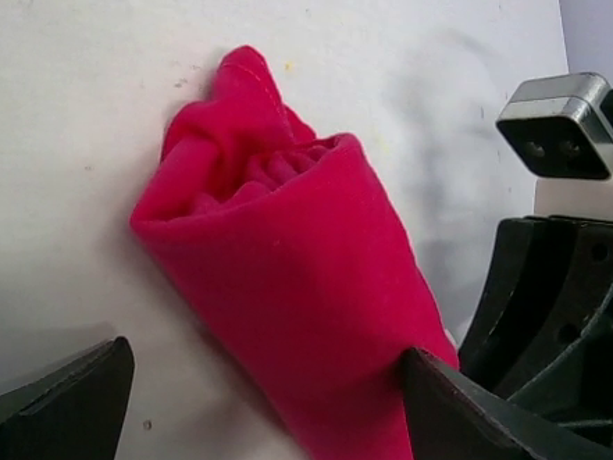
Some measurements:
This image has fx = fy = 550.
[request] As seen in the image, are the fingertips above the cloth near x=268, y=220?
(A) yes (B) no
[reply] (B)
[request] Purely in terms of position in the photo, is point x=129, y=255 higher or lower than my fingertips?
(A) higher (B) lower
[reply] (A)
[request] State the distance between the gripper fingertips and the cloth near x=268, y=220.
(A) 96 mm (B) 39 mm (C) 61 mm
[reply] (B)
